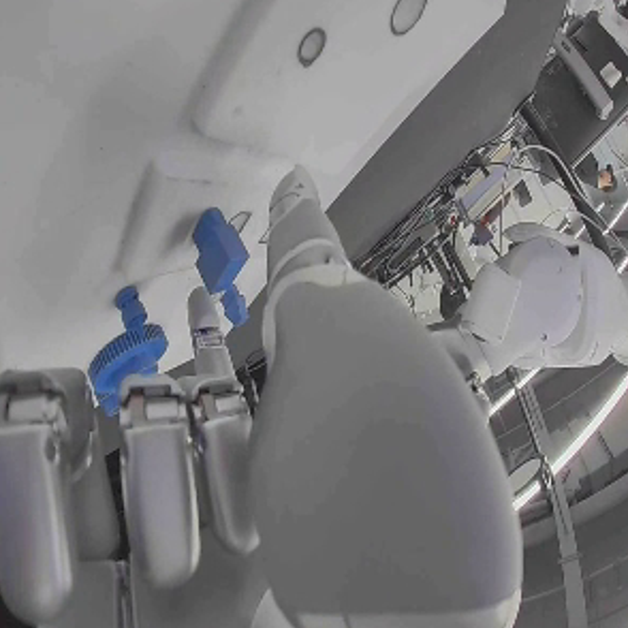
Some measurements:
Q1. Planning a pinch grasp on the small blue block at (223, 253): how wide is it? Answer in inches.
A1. Close to 0.9in.

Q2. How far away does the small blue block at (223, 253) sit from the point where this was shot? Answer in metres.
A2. Somewhere near 0.117m.

